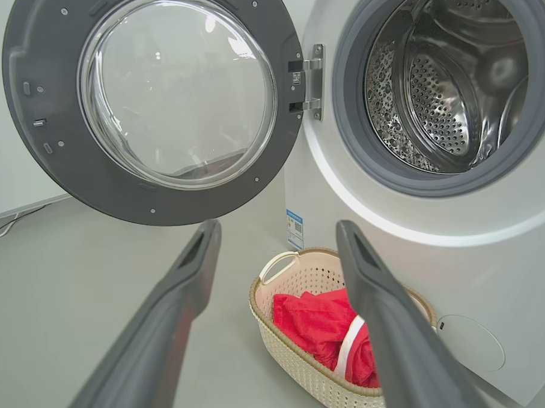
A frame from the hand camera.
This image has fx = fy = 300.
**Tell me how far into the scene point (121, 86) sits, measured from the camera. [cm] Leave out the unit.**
38.6

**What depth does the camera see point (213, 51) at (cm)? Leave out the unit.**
43.1

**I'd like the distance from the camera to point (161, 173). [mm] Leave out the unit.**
449

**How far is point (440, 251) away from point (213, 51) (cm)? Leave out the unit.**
44.7

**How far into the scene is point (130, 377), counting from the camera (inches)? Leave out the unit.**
2.2

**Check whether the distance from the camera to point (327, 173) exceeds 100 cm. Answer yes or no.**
no

